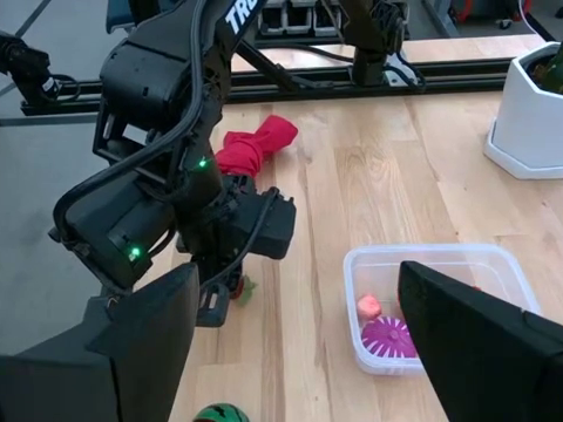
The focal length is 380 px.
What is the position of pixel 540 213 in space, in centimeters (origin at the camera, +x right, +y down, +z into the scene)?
(35.0, 0.4, 53.0)

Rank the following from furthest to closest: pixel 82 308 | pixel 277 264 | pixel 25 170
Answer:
pixel 25 170 > pixel 82 308 > pixel 277 264

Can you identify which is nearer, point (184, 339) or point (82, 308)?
point (184, 339)

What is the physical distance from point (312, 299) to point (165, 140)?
0.954 ft

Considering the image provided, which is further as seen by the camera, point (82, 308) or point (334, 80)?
point (82, 308)

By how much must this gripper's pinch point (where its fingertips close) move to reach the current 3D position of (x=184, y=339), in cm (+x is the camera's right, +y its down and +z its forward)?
(-2.8, 1.2, -1.9)

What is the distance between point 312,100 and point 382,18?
17.9 centimetres

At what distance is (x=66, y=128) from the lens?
6.326ft

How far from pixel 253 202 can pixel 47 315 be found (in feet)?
4.256

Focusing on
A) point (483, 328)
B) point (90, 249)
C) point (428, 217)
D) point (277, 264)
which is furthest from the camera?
point (428, 217)

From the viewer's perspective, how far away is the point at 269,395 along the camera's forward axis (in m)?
0.388

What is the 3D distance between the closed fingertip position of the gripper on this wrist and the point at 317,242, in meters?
0.399

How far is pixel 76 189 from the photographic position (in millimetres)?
236

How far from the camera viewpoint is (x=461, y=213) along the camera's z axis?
0.532 m

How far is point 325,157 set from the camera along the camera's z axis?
23.74 inches

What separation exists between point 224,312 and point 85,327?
0.870 ft

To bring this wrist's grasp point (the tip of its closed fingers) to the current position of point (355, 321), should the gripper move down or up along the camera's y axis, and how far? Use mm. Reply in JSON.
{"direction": "down", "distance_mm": 82}

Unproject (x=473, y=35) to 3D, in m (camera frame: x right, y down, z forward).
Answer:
(1.221, -1.121, 2.478)

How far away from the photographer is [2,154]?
71.02 inches

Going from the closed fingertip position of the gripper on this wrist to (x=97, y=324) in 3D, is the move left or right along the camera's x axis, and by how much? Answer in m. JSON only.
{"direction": "left", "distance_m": 0.038}

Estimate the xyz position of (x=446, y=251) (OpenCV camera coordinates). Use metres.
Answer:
(0.169, 0.042, 0.399)

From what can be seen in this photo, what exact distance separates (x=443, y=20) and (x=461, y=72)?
224.3 centimetres

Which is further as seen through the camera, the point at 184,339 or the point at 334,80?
the point at 334,80

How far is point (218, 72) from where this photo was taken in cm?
26.3

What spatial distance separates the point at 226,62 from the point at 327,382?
0.325 m

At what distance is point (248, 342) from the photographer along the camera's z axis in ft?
1.386

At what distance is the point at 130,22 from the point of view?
1.816 metres
